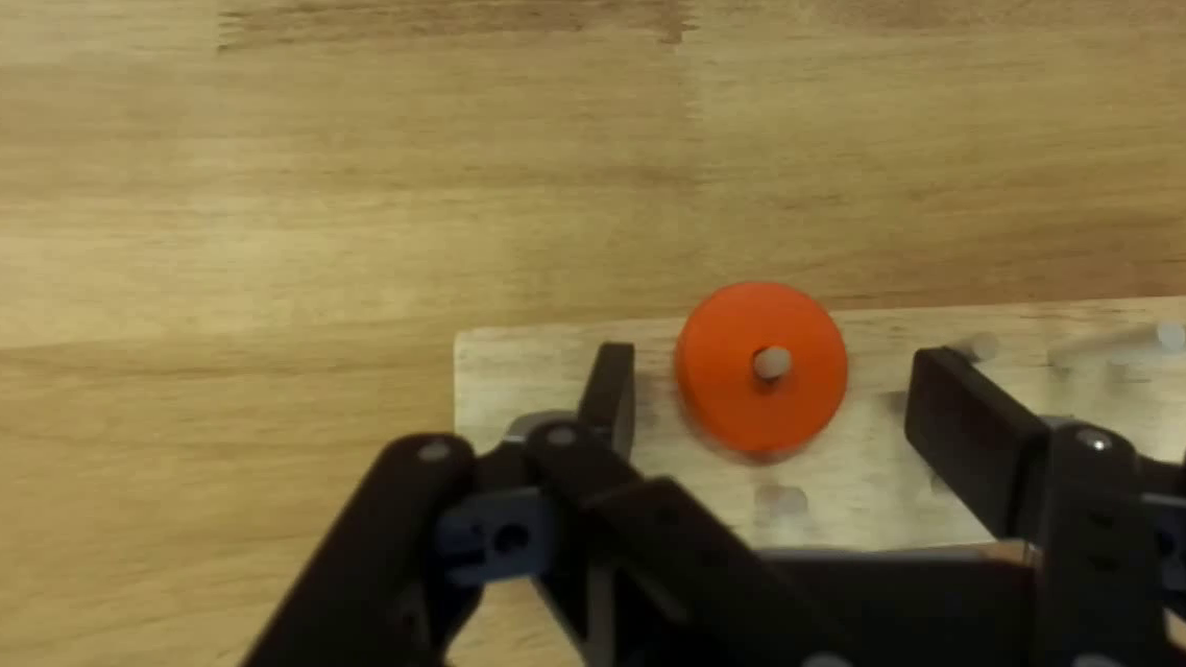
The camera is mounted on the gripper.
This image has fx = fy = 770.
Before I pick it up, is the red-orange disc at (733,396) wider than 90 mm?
no

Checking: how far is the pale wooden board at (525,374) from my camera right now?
199 mm

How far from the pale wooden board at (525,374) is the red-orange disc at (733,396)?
54 mm

